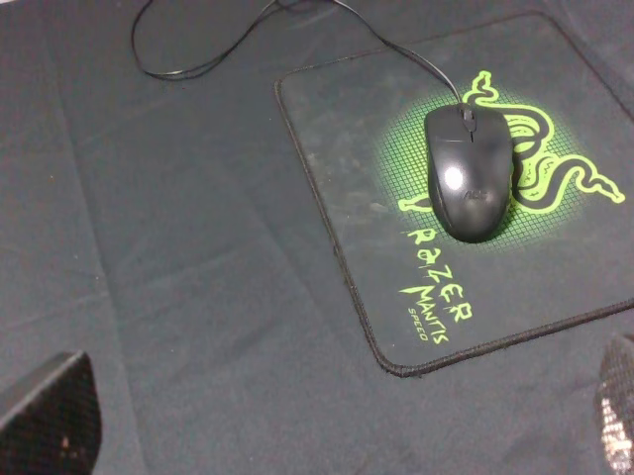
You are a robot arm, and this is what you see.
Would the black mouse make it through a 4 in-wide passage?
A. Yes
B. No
A
